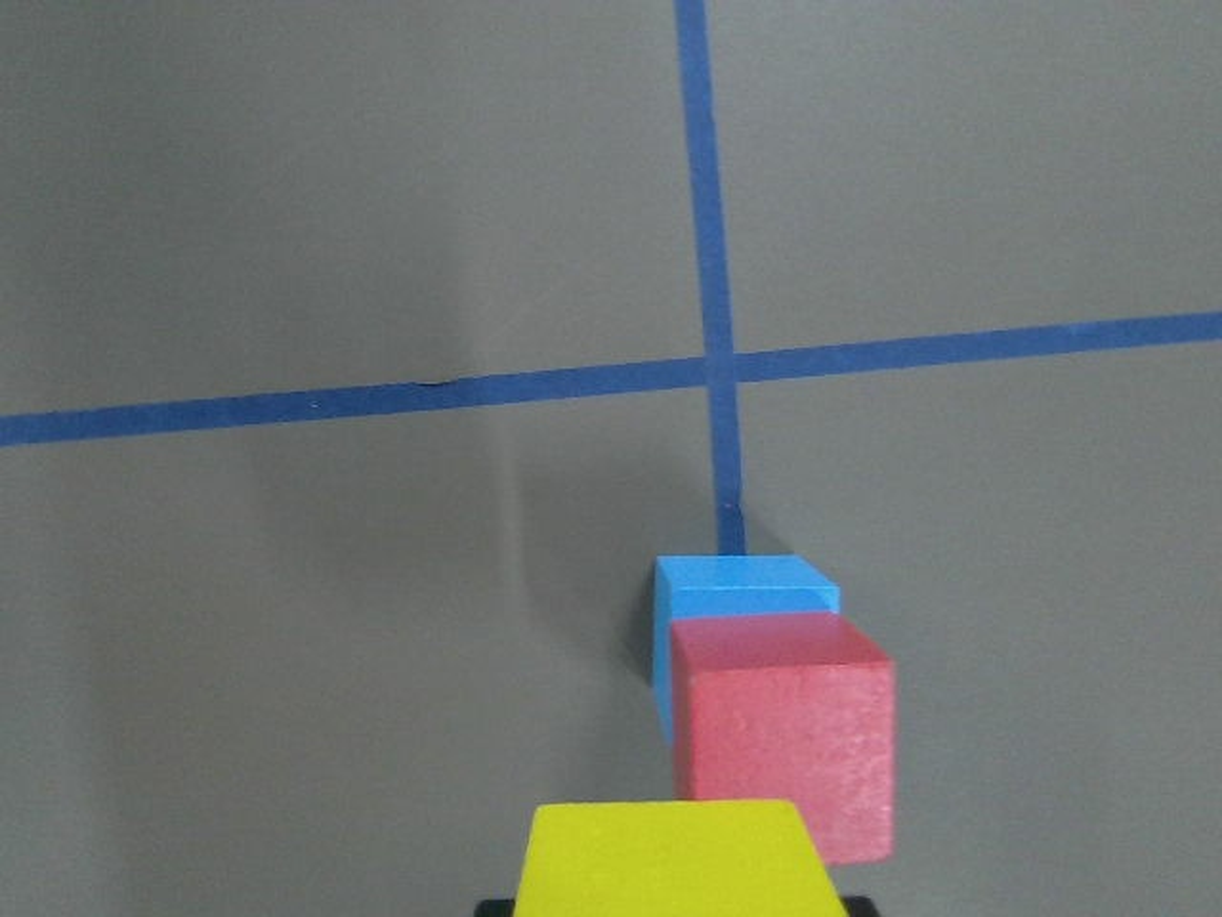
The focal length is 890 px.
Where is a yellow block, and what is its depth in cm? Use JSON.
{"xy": [739, 858], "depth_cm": 14.5}
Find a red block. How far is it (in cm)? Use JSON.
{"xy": [783, 696], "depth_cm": 21.5}
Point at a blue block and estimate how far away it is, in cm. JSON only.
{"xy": [722, 583], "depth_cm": 26.7}
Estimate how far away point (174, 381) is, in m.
0.29
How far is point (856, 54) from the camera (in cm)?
29.7
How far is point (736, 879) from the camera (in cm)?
14.0
